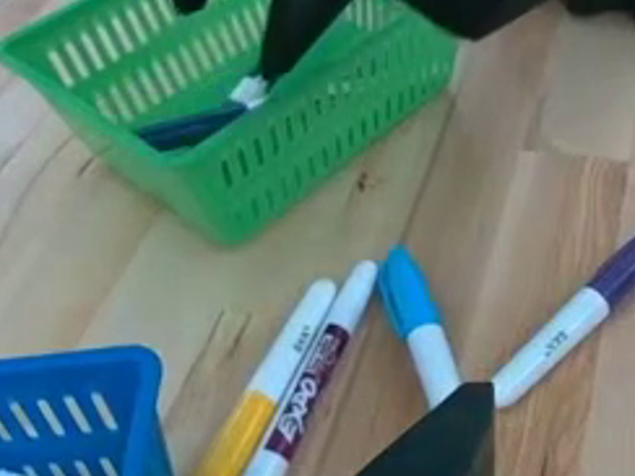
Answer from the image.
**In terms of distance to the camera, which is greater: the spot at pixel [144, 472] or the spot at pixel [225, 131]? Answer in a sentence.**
Of the pair the spot at pixel [144, 472] and the spot at pixel [225, 131], the one farther out is the spot at pixel [225, 131].

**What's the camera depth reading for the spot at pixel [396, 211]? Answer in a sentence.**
The estimated depth of the spot at pixel [396, 211] from the camera is 32.5 cm.

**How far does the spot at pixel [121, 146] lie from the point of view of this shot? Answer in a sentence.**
The photo places the spot at pixel [121, 146] at a depth of 30.1 cm.

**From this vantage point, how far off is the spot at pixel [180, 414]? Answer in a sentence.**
The range from the camera to the spot at pixel [180, 414] is 28.2 cm.

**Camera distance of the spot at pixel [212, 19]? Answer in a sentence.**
The camera sees the spot at pixel [212, 19] at a depth of 39.0 cm.

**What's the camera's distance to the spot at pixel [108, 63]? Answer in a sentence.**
Judging by eye, the spot at pixel [108, 63] is 36.9 cm from the camera.

